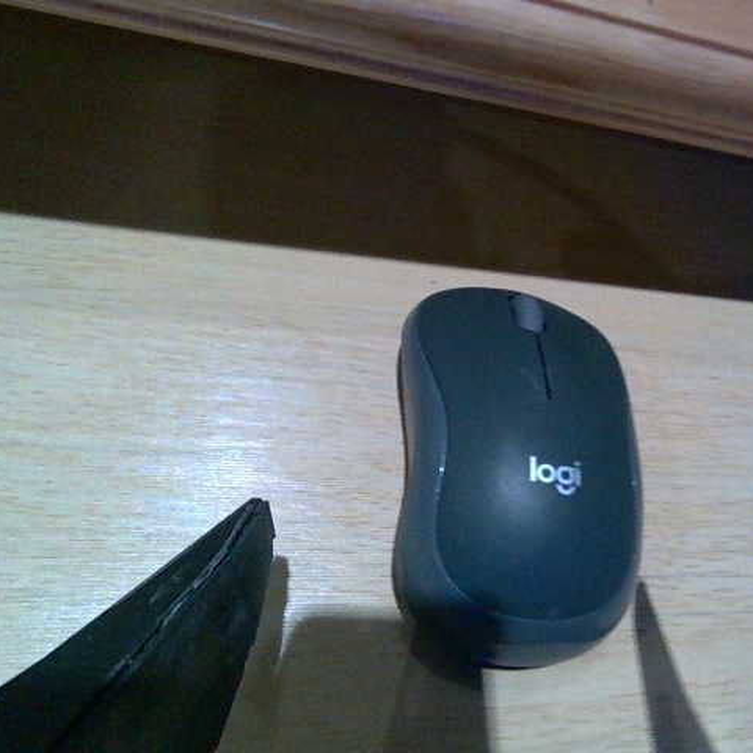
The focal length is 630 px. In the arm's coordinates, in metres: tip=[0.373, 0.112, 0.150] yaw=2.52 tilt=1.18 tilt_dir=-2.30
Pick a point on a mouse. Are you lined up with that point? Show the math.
Mouse: pixel (520, 472)
Where the gripper would land if it went straight down: (490, 561)
Gap right in the picture ≈ 0.006 m
Gap up in the picture ≈ 0.016 m
Picture right, in the arm's axes = (cos(yaw), sin(yaw)) = (cos(2.52), sin(2.52)) = (-0.813, 0.582)
Picture up, in the arm's axes = (-sin(yaw), cos(yaw)) = (-0.582, -0.813)
Move = gap right · picture right + gap up · picture up = 0.006 · (-0.813, 0.582) + 0.016 · (-0.582, -0.813) = (-0.014, -0.010) m
Goal = tip + move = (0.373, 0.112) + (-0.014, -0.010) = (0.359, 0.102) m
Distance to move = √((-0.014)² + (-0.010)²) = 0.017 m
Lined up (within 0.02 m)? 0.017 < 0.02, so yes
